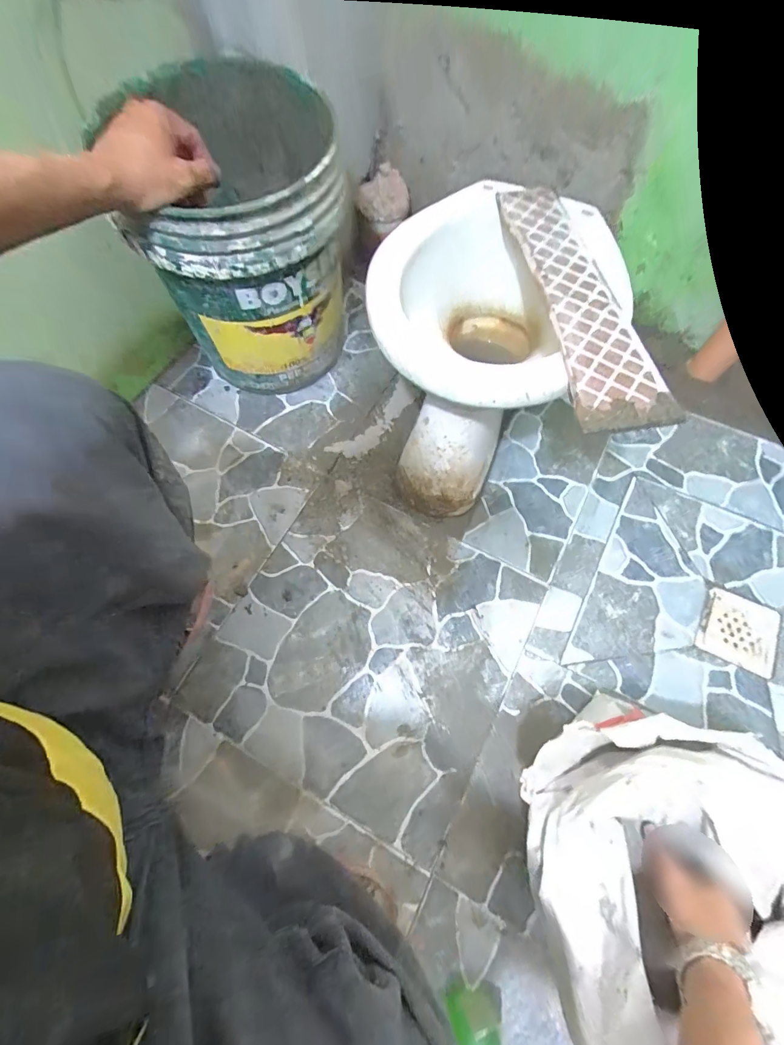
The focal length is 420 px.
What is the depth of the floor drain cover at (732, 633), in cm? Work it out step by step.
Edges: (701, 619), (777, 651)
Actual span ≈ 12.1 cm
Span in the image = √((777 − 701)² + (651 − 619)²) = 82 px
Distance = focal length × actual span / span in the image = 420 × 12.1 / 82 = 62.0 cm
